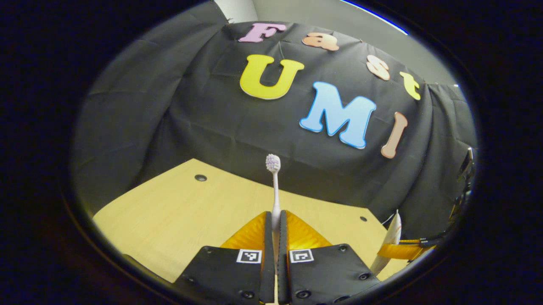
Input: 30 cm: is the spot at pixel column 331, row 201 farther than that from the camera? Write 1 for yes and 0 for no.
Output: 1
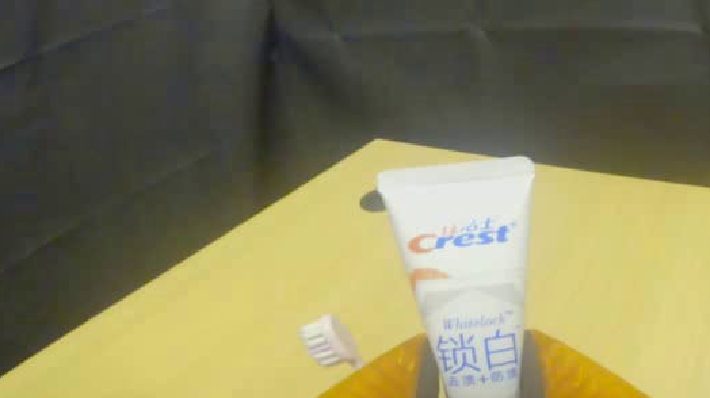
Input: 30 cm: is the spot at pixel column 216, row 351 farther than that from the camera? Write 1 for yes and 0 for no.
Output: 1
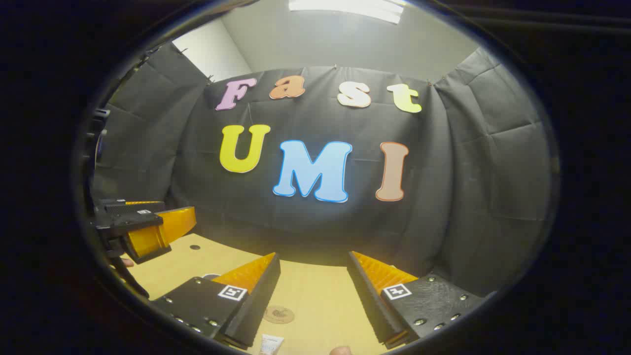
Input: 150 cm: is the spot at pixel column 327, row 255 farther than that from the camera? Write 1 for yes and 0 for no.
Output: 0
